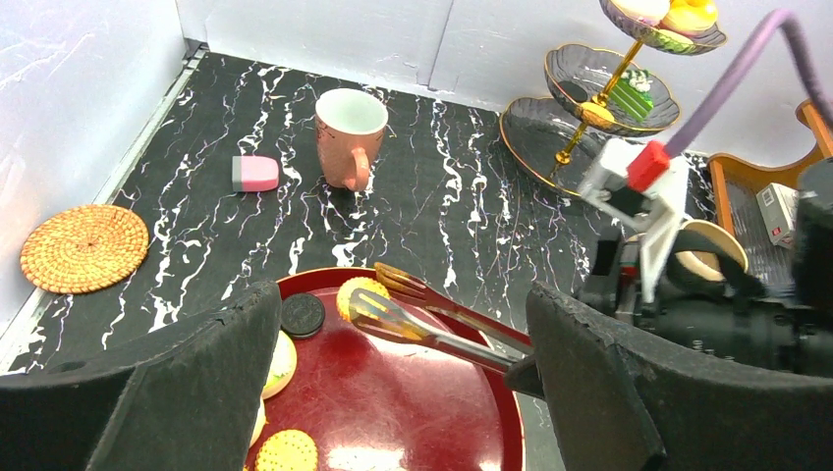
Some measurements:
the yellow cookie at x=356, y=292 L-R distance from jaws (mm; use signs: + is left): 43
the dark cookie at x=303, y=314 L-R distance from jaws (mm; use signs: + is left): 100
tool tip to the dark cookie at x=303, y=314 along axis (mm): 126
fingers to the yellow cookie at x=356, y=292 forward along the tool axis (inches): 4.5
